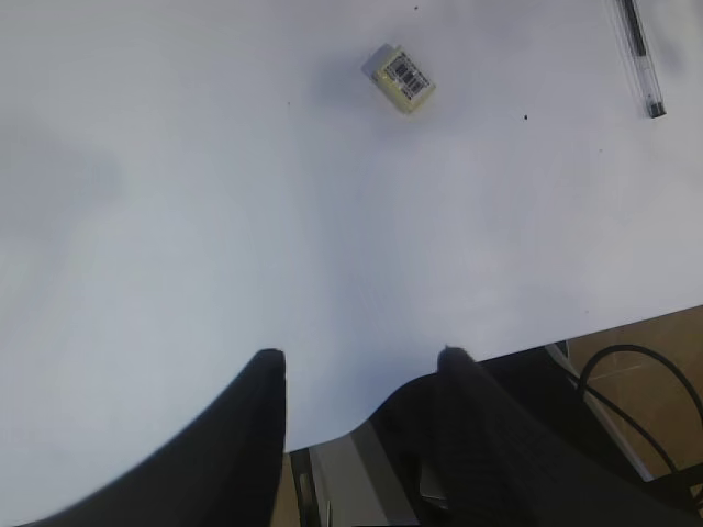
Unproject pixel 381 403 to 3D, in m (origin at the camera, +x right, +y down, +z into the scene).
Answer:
(0.019, 0.099, 0.339)

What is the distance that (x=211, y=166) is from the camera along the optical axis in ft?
1.01

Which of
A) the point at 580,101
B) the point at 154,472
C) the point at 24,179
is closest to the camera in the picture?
the point at 154,472

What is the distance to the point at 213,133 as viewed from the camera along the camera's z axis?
307 mm

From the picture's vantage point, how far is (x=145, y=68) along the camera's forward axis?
298mm

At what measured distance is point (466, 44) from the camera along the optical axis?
0.33 metres

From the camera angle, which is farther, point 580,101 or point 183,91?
point 580,101

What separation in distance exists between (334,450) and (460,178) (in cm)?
20.2

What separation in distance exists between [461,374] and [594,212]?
286 mm

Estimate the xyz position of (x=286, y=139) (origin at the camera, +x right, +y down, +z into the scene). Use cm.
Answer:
(-3.8, -6.1, 31.3)

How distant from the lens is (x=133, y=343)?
1.018 ft

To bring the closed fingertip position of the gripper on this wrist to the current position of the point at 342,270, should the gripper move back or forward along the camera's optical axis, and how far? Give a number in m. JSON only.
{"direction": "forward", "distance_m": 0.206}

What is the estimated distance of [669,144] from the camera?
0.35 metres

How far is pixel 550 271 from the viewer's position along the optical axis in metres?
0.35

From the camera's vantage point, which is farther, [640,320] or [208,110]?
[640,320]

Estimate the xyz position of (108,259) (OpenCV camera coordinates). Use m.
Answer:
(-0.136, 0.008, 0.304)

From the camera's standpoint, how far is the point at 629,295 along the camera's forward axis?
1.183ft

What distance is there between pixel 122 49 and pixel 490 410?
0.28 metres

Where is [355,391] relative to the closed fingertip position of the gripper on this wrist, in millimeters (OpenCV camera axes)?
(0, 59, 214)

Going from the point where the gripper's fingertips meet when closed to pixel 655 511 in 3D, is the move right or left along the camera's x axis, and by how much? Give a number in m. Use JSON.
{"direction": "right", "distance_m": 0.033}

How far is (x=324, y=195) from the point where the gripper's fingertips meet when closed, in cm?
21.0

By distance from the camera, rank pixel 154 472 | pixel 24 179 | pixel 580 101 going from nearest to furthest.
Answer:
1. pixel 154 472
2. pixel 24 179
3. pixel 580 101

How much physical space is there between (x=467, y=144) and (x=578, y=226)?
0.301 ft

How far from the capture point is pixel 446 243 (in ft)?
1.10

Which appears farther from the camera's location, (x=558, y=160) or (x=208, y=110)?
(x=558, y=160)

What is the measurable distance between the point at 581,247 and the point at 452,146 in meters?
0.11

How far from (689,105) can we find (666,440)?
1.09 meters
